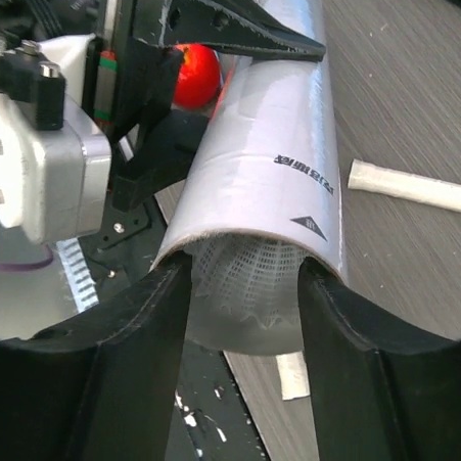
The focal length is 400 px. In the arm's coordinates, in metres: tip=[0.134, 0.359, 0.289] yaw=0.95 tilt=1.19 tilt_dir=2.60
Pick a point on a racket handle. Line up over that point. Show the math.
Racket handle: at (367, 177)
Spot straight below the gripper: (242, 263)
Offset right in the image ~ 0.075 m
Offset up in the image ~ 0.135 m
Image right, in the arm's axes = (cos(yaw), sin(yaw)) = (cos(0.95), sin(0.95)) = (0.582, 0.813)
Image up, in the arm's axes = (-sin(yaw), cos(yaw)) = (-0.813, 0.582)
Move = offset right * image right + offset up * image up = 0.075 * (0.582, 0.813) + 0.135 * (-0.813, 0.582) = (-0.066, 0.140) m
Goal = tip + move = (0.134, 0.359) + (-0.066, 0.140) = (0.068, 0.499) m
Distance to move = sqrt((-0.066)**2 + 0.140**2) = 0.155 m
Already lined up (within 0.02 m)? 0.155 >= 0.02, so no
